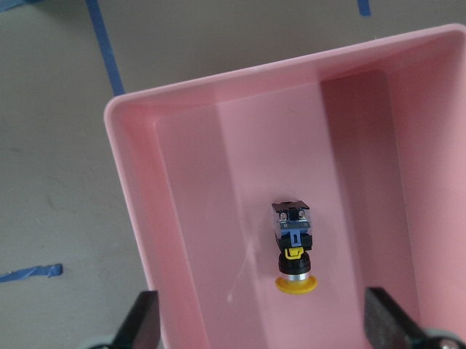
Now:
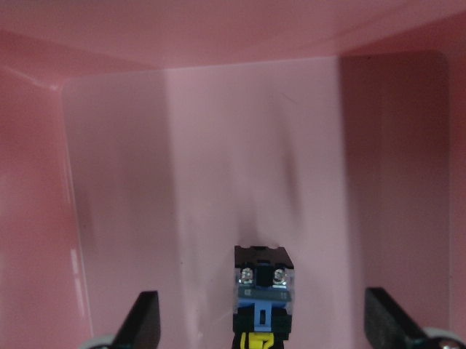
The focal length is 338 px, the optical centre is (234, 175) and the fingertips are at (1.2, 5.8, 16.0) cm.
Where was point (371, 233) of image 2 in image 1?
[353, 185]
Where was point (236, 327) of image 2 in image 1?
[281, 246]
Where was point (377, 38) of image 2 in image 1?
[341, 72]
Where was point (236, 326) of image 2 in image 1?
[281, 246]
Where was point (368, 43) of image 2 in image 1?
[336, 74]
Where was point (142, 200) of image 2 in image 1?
[211, 182]
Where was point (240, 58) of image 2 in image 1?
[260, 91]
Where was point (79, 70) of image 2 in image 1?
[166, 112]
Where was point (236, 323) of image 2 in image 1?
[281, 244]
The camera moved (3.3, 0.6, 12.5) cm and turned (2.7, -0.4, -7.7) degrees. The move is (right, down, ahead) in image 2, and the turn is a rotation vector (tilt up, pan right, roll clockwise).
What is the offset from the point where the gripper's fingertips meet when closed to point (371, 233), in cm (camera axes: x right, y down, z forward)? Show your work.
In image 1: (353, 185)
Lens distortion: small
Corrected for the turn = (353, 185) rotated by (-2.7, 0.4, 7.7) degrees = (353, 217)
Disparity in x = 353 - 371 = -18 px
Pixels from centre = 353 - 234 = 119 px
Depth = (focal length * move right - pixels from centre * move ahead) / disparity = (338 * 3.3 - 119 * 12.5) / (-18) = (1115.4 - 1487.5) / (-18) = -372.1 / (-18) = 20.7 cm
Right of the camera = (x - centre x) * depth / focal length = (371 - 234) * 20.7 / 338 = 8.4 cm
Down from the camera = (y - centre y) * depth / focal length = (233 - 175) * 20.7 / 338 = 3.6 cm
From the fingertips = (right, down, depth) - fingertips = (8.4, 3.6, 20.7) - (1.2, 5.8, 16.0) = (7.2, -2.2, 4.7) cm
Would closing now pinch that exact spot? no
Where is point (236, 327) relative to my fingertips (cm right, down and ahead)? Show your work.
In image 1: (281, 246)
Lens distortion: small
Corrected for the turn = (281, 246) rotated by (-2.7, 0.4, 7.7) degrees = (273, 269)
Disparity in y = 269 - 327 = -58 px
Pixels from centre = 269 - 175 = 94 px
Depth = (focal length * move down - pixels from centre * move ahead) / disparity = (338 * 0.6 - 94 * 12.5) / (-58) = (202.8 - 1175) / (-58) = -972.2 / (-58) = 16.8 cm
Right of the camera = (x - centre x) * depth / focal length = (236 - 234) * 16.8 / 338 = 0.1 cm
Down from the camera = (y - centre y) * depth / focal length = (327 - 175) * 16.8 / 338 = 7.6 cm
From the fingertips = (right, down, depth) - fingertips = (0.1, 7.6, 16.8) - (1.2, 5.8, 16.0) = (-1.1, 1.8, 0.8) cm
Would closing now pinch that exact spot? no
